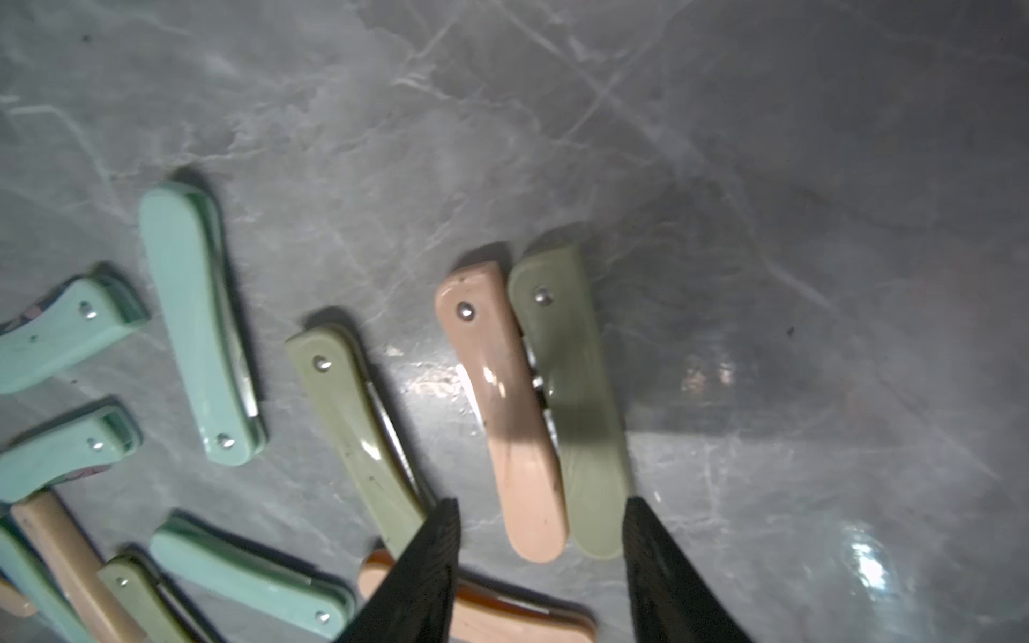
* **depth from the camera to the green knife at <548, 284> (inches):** 4.0
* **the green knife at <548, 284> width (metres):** 0.021
